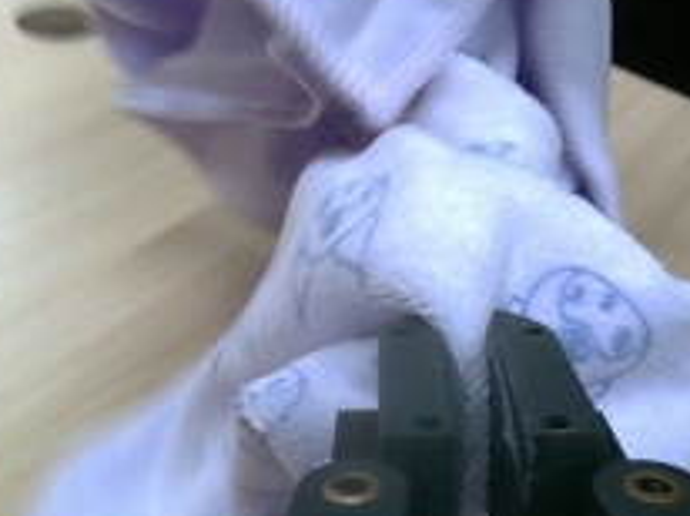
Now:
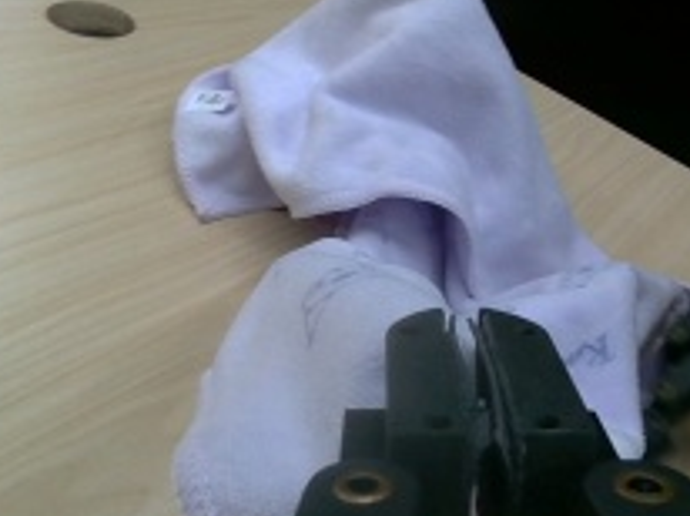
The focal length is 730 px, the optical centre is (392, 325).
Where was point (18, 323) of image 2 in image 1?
[7, 327]
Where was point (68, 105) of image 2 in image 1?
[44, 111]
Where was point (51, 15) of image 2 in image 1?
[24, 22]
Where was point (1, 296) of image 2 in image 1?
out of view
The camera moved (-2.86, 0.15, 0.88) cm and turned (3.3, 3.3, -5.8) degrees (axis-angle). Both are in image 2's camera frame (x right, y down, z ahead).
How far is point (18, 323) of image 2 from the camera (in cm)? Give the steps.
Same point in image 1: (7, 327)
Lens distortion: small
Corrected for the turn = (7, 327) rotated by (-3.3, -3.3, 5.8) degrees = (-49, 327)
Disparity in x = -49 - 18 = -67 px
Pixels from centre = -49 - 392 = -441 px
Depth = (focal length * move right - pixels from centre * move ahead) / disparity = (730 * (-2.86) - (-441) * 0.88) / (-67) = (-2087.8 - (-388.08)) / (-67) = -1699.72 / (-67) = 25.4 cm
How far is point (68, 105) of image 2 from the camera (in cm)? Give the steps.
Same point in image 1: (44, 111)
Lens distortion: small
Corrected for the turn = (44, 111) rotated by (-3.3, -3.3, 5.8) degrees = (19, 114)
Disparity in x = 19 - 68 = -49 px
Pixels from centre = 19 - 392 = -373 px
Depth = (focal length * move right - pixels from centre * move ahead) / disparity = (730 * (-2.86) - (-373) * 0.88) / (-49) = (-2087.8 - (-328.24)) / (-49) = -1759.56 / (-49) = 35.9 cm
